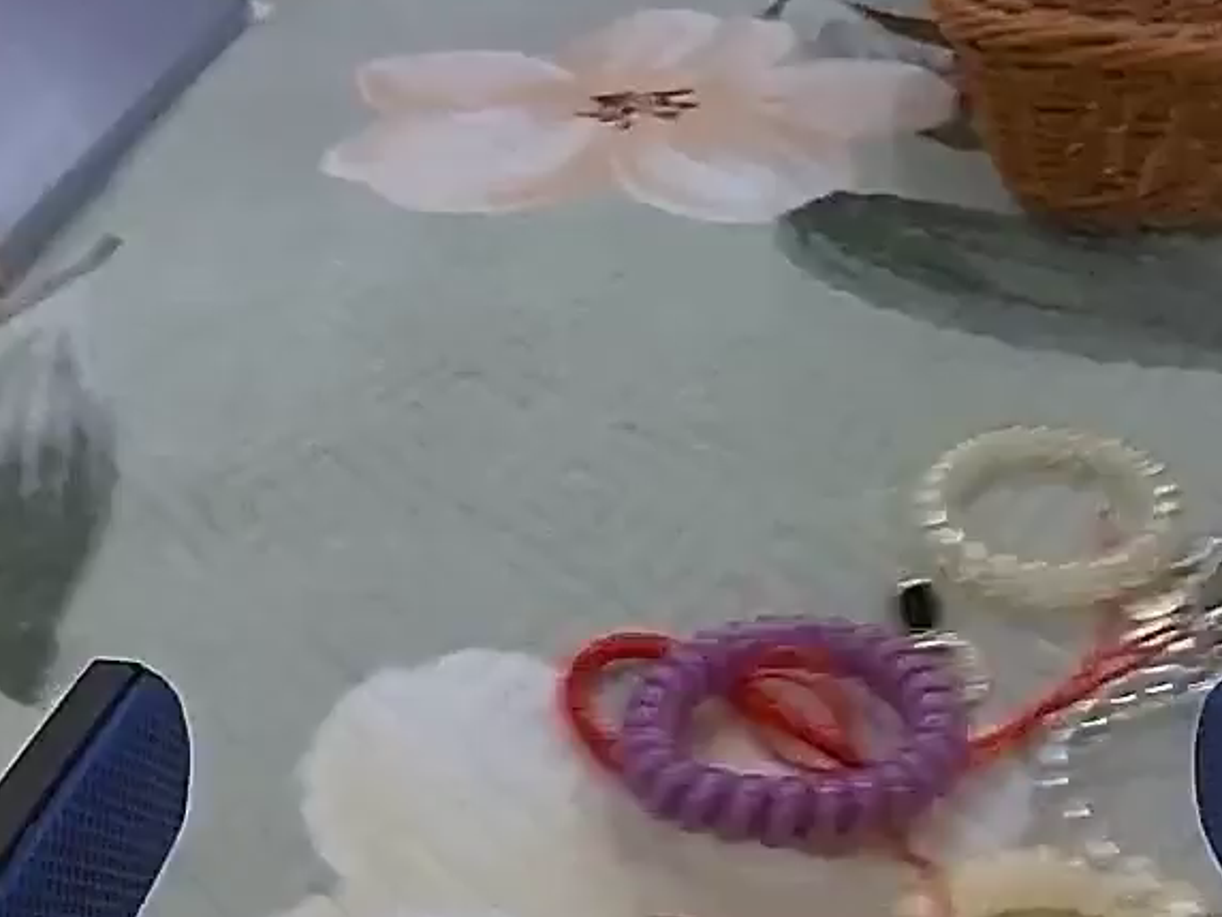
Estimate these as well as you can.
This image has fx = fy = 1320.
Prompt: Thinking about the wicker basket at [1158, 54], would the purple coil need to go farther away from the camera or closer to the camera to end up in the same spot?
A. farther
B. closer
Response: A

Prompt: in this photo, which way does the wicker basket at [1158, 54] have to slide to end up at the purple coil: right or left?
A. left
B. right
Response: A

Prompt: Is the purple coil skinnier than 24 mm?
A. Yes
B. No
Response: B

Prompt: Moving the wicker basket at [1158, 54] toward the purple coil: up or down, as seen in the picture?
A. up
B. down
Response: B

